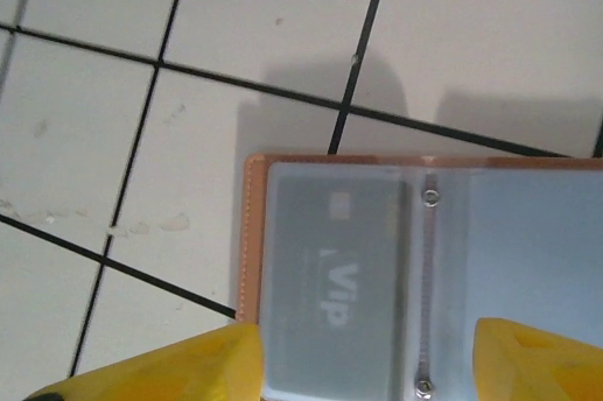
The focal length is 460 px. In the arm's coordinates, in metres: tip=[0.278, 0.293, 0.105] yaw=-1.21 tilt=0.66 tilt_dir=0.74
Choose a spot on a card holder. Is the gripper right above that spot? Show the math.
Card holder: pixel (377, 258)
Going straight down, the gripper lands at: (427, 296)
Error right in the picture ≈ -0.018 m
Error up in the picture ≈ 0.014 m
Picture right, in the arm's axes = (cos(yaw), sin(yaw)) = (cos(-1.21), sin(-1.21)) = (0.353, -0.936)
Picture up, in the arm's axes = (-sin(yaw), cos(yaw)) = (0.936, 0.353)
Move = error right × picture right + error up × picture up = -0.018 × (0.353, -0.936) + 0.014 × (0.936, 0.353) = (0.007, 0.022) m
Goal = tip + move = (0.278, 0.293) + (0.007, 0.022) = (0.285, 0.315) m
Length of the move = √(0.007² + 0.022²) = 0.023 m
Lined up (within 0.02 m)? 0.023 ≥ 0.02, so no
